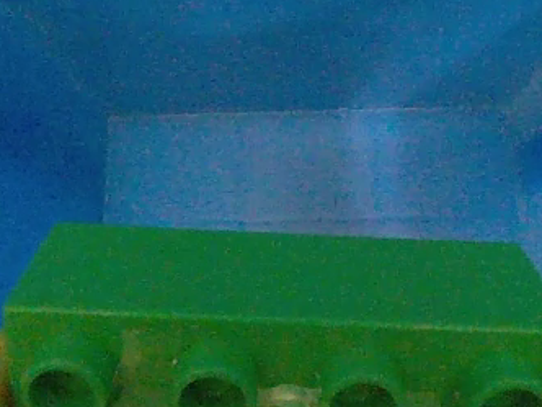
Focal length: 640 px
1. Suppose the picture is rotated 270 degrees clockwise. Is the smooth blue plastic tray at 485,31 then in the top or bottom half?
top
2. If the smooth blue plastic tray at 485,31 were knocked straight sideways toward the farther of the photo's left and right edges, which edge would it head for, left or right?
left
